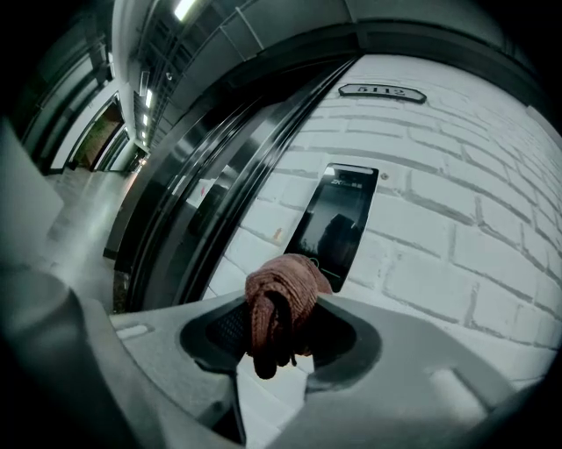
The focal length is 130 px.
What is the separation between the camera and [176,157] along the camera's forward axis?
4.596 ft

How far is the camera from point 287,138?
0.869 feet

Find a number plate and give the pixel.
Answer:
(383, 90)

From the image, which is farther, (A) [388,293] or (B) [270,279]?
(A) [388,293]

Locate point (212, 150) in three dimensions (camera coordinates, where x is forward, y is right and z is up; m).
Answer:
(0.900, -0.554, 0.586)

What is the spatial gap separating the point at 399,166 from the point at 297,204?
17.3cm

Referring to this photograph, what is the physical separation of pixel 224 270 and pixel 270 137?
0.273 meters

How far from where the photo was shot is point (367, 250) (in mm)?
136

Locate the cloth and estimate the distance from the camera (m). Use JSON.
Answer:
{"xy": [284, 295], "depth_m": 0.069}

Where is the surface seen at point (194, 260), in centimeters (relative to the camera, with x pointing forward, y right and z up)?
(19.9, -15.0, -6.3)

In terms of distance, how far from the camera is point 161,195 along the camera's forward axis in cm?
134.0

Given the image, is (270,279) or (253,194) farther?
(253,194)

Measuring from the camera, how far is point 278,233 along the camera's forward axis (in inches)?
7.63

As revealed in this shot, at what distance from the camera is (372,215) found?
0.148m

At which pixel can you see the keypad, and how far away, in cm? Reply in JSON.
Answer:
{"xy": [338, 219], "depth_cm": 13.9}

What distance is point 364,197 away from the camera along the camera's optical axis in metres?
0.135

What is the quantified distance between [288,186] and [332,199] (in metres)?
0.093

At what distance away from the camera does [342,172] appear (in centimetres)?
16.1

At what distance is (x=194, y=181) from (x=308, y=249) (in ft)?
3.502
